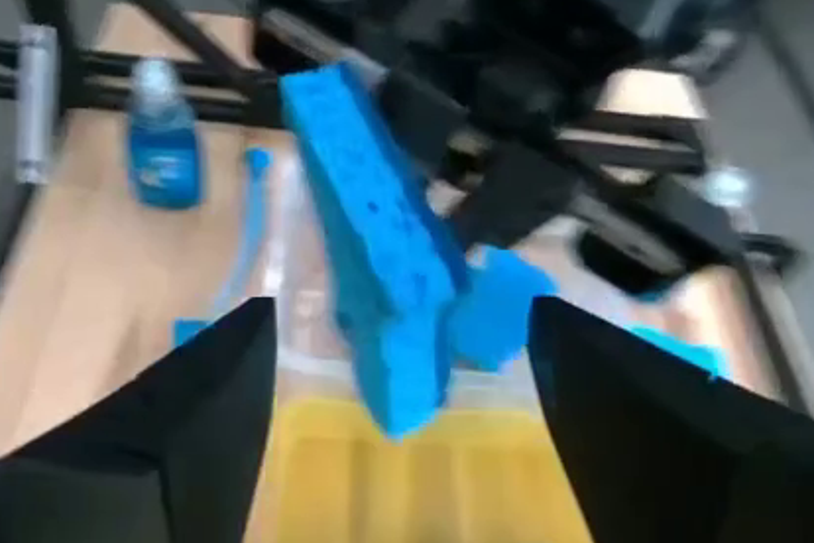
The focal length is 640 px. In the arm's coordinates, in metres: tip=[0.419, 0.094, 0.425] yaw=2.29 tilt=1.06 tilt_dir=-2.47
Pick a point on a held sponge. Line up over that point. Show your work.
Held sponge: at (376, 266)
Where the gripper would land: (412, 327)
Gap right in the image ≈ -0.006 m
Gap up in the image ≈ 0.011 m
Image right, in the arm's axes = (cos(yaw), sin(yaw)) = (cos(2.29), sin(2.29)) = (-0.659, 0.752)
Image up, in the arm's axes = (-sin(yaw), cos(yaw)) = (-0.752, -0.659)
Move = gap right × image right + gap up × image up = -0.006 × (-0.659, 0.752) + 0.011 × (-0.752, -0.659) = (-0.004, -0.012) m
New position = tip + move = (0.419, 0.094) + (-0.004, -0.012) = (0.415, 0.082) m
Length of the move = √((-0.004)² + (-0.012)²) = 0.013 m
Lined up to begin with (within 0.02 m)? 0.013 < 0.02, so yes
